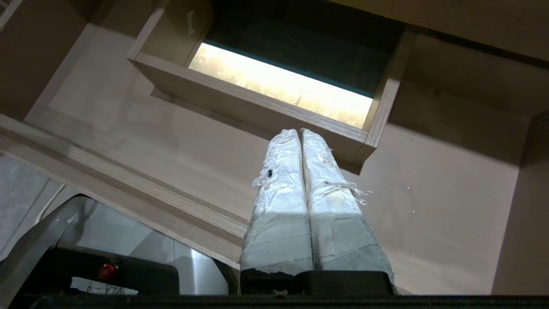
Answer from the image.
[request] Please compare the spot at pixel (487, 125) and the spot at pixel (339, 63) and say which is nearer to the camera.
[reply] spot at pixel (487, 125)
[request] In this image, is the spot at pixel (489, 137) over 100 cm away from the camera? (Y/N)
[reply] N
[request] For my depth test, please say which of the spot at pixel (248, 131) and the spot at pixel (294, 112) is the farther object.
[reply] spot at pixel (248, 131)
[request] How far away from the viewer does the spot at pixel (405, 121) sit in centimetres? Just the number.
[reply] 50.3
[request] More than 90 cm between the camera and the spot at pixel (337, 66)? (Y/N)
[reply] N
